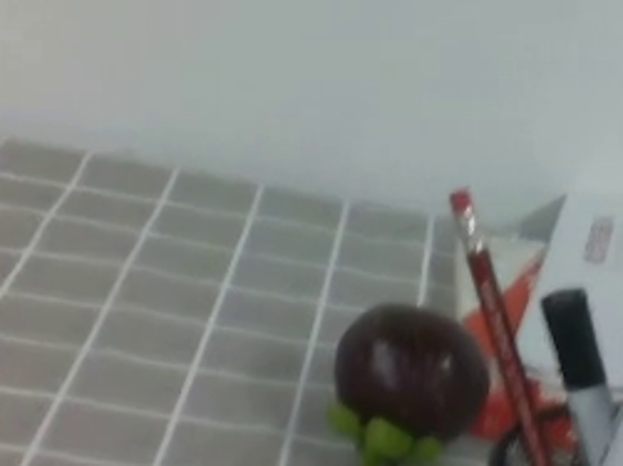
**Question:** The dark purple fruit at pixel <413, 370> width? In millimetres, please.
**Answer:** Just about 62 millimetres.

